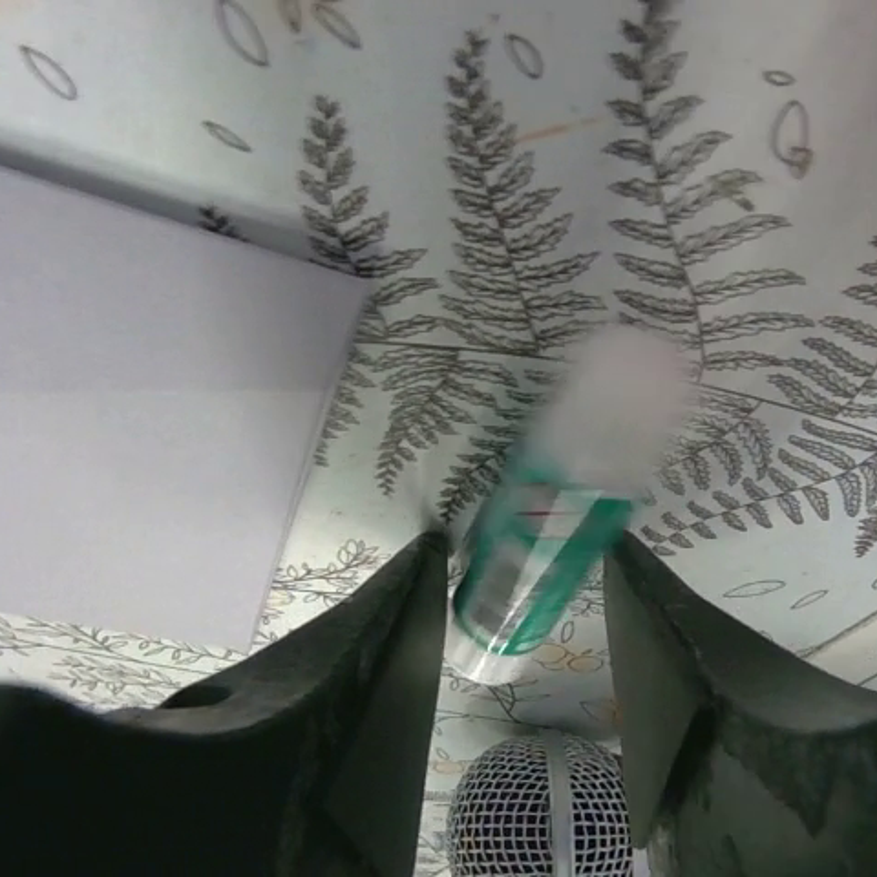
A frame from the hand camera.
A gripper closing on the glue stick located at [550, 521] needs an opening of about 0.023 m.
